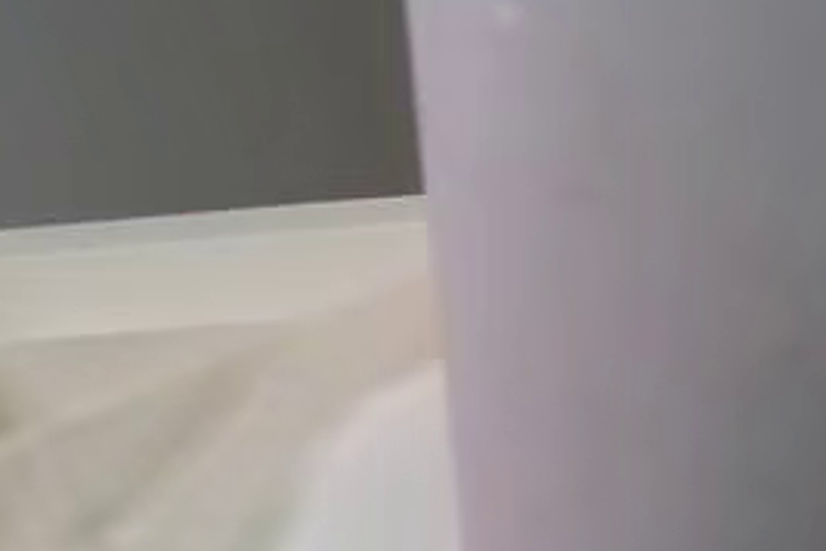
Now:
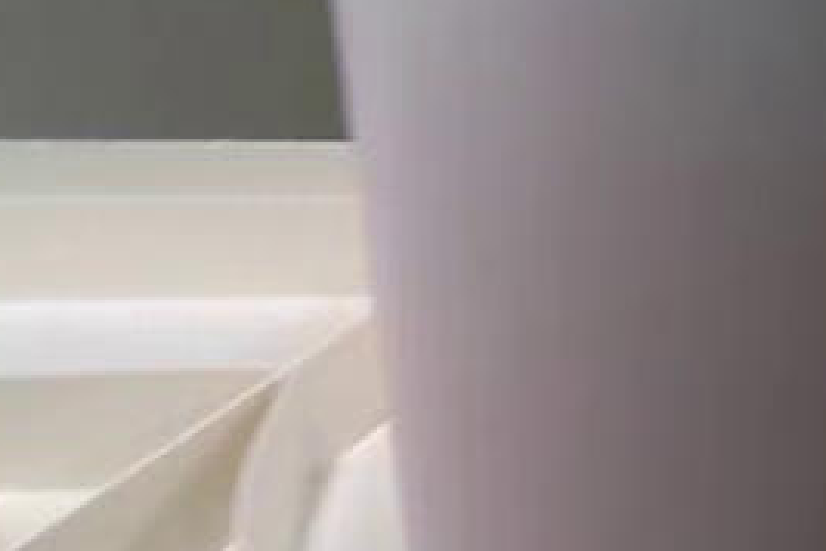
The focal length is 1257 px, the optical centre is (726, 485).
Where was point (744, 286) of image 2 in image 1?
out of view
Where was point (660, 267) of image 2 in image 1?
out of view
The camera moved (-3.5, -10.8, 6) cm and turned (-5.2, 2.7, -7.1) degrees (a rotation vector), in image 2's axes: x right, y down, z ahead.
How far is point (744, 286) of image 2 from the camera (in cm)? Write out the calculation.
In image 1: out of view, so can't triangulate
Estimated depth ≈ 4.6 cm
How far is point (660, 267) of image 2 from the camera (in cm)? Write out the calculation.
In image 1: out of view, so can't triangulate
Estimated depth ≈ 4.7 cm
